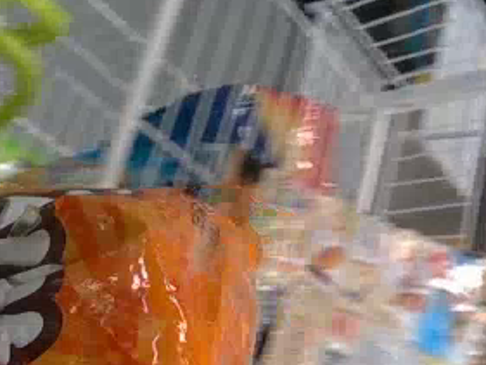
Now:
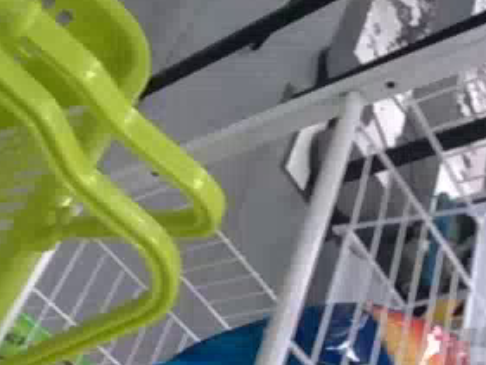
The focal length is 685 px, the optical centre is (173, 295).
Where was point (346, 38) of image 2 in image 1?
out of view
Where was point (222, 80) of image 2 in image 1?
out of view
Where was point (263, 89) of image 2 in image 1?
out of view
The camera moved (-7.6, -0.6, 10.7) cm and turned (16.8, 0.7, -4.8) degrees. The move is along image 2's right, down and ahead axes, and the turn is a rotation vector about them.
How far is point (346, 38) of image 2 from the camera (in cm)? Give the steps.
In image 1: out of view, so can't triangulate
Depth by eye ≈ 254.3 cm
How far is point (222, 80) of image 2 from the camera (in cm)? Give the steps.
In image 1: out of view, so can't triangulate
Depth by eye ≈ 195.8 cm
